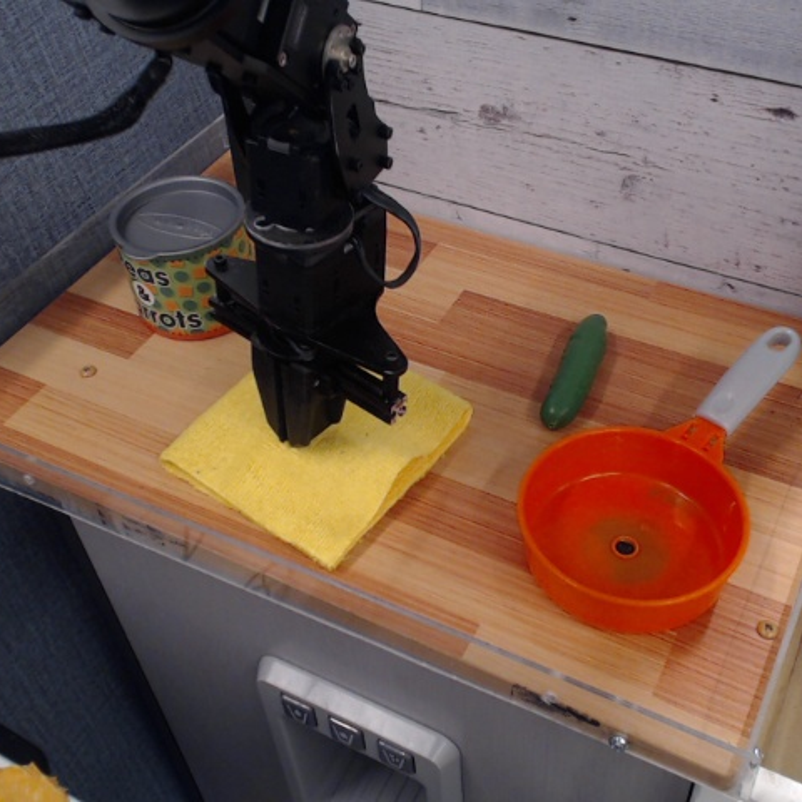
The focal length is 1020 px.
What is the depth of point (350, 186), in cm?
35.2
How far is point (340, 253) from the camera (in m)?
0.380
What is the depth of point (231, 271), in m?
0.416
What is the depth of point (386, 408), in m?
0.394
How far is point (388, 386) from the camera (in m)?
0.390
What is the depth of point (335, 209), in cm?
36.7
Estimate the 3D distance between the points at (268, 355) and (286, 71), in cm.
14.1
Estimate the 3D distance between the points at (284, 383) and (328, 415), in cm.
2.4
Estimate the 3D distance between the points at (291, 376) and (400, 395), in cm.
4.6
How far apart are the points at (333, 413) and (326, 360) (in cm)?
4.5
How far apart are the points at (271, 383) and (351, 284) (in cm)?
5.7
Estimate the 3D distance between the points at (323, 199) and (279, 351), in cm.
8.2
